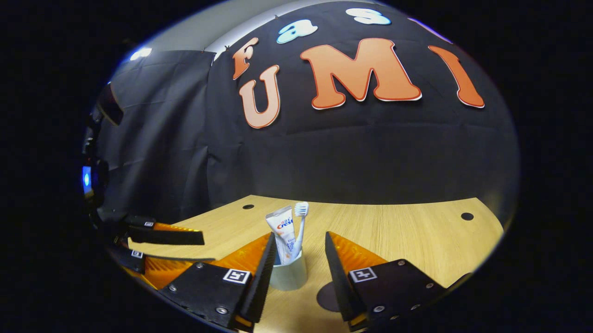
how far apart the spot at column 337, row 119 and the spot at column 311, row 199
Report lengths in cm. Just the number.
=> 38.3
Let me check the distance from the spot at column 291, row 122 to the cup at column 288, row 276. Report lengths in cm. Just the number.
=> 55.0
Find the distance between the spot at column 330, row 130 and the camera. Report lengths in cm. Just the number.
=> 48.3
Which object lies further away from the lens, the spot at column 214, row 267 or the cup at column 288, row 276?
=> cup at column 288, row 276
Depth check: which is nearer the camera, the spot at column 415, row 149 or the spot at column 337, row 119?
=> spot at column 415, row 149
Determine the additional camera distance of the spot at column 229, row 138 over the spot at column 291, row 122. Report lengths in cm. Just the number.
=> 17.3
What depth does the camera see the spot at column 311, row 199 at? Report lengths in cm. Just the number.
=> 62.6
